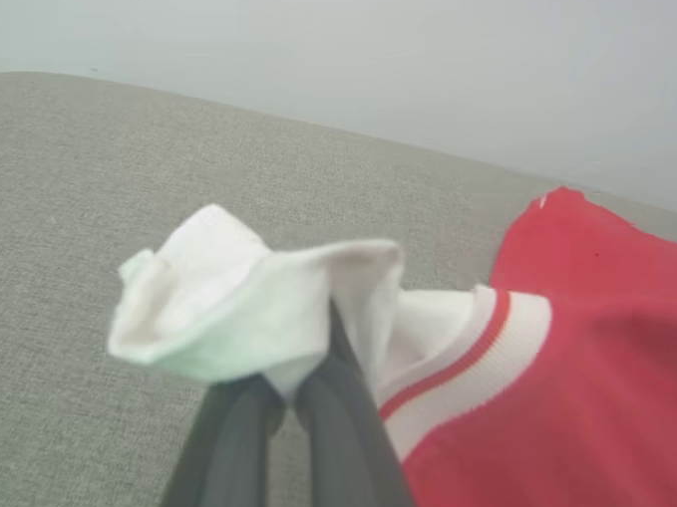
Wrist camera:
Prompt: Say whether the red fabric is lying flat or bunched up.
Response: bunched up

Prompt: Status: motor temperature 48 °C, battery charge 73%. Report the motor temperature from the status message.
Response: The motor temperature is 48 °C.

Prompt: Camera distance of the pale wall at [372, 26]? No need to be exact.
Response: 0.60 m

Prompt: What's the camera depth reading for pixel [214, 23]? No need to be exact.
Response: 0.60 m

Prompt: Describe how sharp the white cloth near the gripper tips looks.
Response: blurry, out of focus

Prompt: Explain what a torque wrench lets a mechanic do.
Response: It lets a mechanic tighten a bolt or nut to a specific torque.

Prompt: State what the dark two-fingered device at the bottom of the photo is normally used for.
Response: gripping and picking things up

